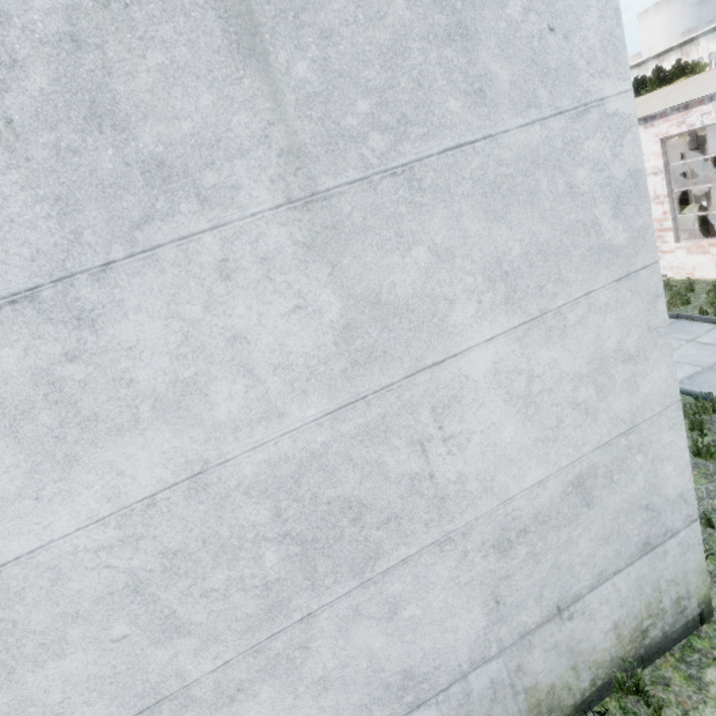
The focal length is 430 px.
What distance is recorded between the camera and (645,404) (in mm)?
3907

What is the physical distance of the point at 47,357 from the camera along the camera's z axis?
7.65 feet

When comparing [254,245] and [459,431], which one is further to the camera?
[459,431]

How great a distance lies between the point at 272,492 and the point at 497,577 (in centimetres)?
212

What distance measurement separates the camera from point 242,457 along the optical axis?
2809mm

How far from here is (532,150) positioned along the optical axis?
9.97 ft

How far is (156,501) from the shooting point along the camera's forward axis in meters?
2.69

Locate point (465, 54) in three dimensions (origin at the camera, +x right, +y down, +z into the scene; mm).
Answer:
(706, -2001, 2732)

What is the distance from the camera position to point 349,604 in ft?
10.9

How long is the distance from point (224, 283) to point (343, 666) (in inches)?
117

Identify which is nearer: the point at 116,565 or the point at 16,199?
the point at 16,199

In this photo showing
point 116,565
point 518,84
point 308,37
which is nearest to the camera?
point 308,37

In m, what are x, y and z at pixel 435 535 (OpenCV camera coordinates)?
(0.59, 1.35, 3.44)

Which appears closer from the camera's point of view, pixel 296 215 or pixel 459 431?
pixel 296 215

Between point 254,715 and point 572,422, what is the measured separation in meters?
3.24

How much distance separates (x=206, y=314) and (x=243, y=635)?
2222 mm

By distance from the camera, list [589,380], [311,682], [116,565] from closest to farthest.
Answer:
1. [116,565]
2. [311,682]
3. [589,380]

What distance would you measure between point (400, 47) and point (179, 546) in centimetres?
343

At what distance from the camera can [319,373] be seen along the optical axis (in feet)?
9.39

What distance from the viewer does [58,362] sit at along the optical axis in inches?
92.7

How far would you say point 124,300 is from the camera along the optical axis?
94.3 inches

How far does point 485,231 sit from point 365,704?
3.71 meters

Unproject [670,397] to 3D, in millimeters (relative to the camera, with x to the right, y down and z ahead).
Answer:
(2816, 345, 3997)
